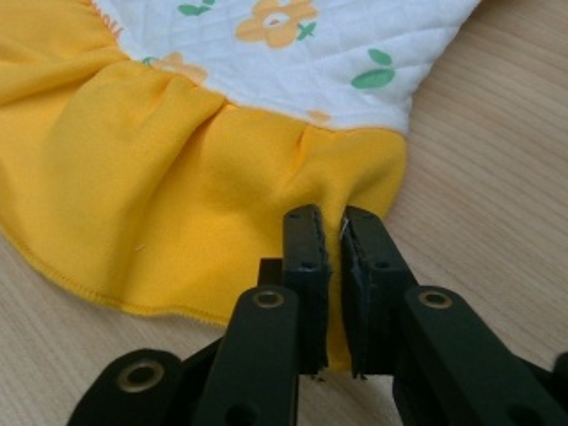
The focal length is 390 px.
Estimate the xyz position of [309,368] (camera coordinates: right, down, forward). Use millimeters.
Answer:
(5, 31, 77)

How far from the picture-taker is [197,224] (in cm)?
10.8

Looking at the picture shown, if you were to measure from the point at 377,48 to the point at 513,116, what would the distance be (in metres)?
0.056

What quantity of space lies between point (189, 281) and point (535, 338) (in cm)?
9.4

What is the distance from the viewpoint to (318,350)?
0.251 feet

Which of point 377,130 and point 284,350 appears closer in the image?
point 284,350

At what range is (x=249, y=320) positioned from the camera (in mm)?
64

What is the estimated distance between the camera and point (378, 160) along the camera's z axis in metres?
0.106

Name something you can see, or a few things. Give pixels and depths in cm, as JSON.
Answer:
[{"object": "yellow fabric", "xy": [149, 178], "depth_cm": 10.5}]

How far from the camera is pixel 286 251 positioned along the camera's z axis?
0.080 metres

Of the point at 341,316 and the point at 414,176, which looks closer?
the point at 341,316

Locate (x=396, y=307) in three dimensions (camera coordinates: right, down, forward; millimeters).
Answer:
(21, 18, 72)

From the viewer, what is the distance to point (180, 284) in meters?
0.098

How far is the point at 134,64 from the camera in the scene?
0.462ft

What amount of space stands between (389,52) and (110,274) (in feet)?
0.354

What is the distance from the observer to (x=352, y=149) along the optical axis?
10.6cm

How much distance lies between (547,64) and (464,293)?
0.330ft

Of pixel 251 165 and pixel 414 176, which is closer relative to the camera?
pixel 251 165
